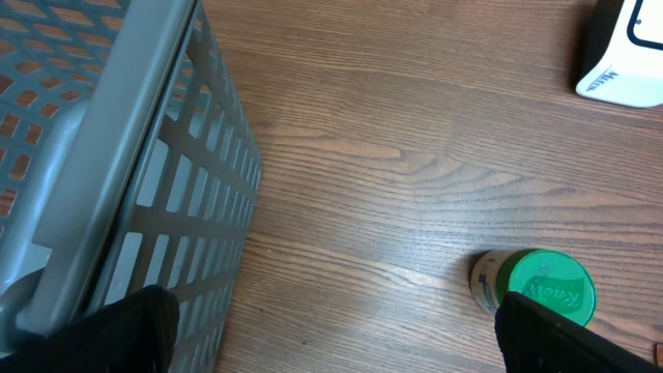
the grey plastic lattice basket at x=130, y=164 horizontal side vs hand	left
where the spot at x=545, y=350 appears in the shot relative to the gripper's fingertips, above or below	below
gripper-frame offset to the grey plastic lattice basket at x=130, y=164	5.0 cm left; 4.0 cm up; 0.8 cm forward
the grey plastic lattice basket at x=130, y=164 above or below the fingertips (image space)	above
